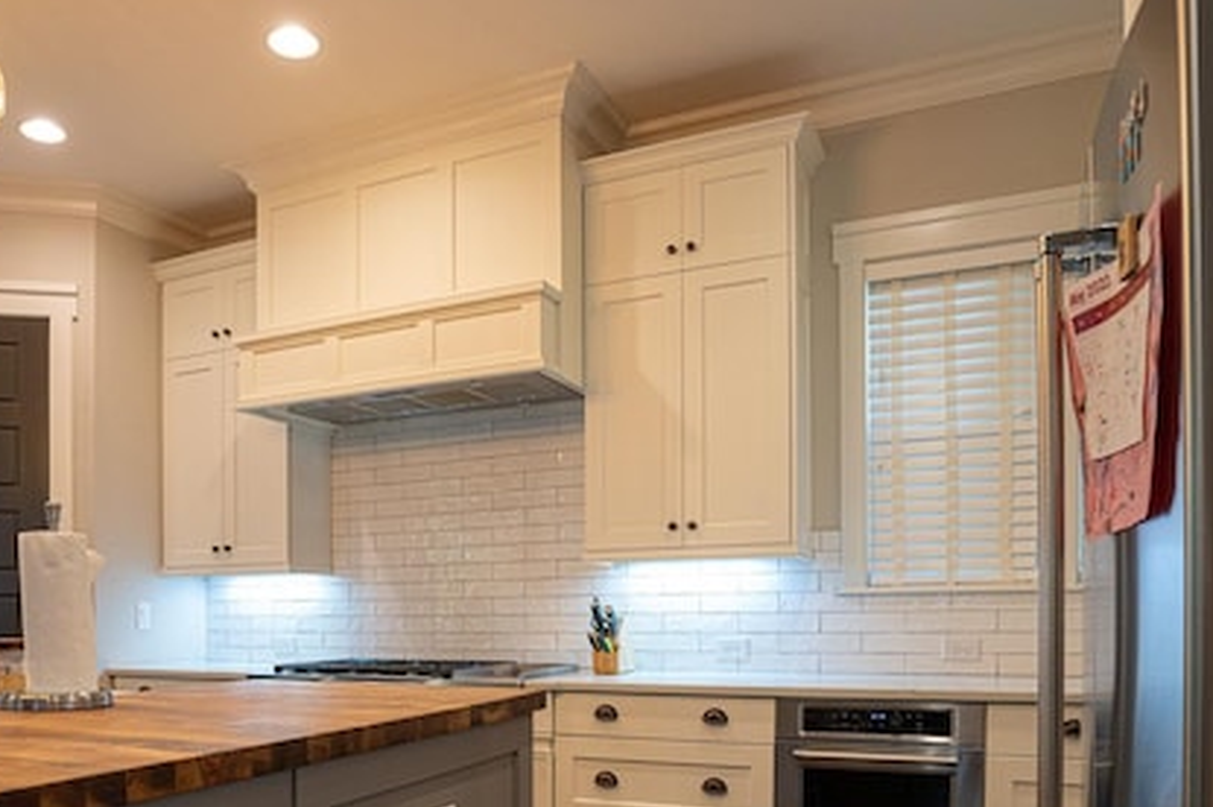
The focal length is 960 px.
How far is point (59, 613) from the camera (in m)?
1.68
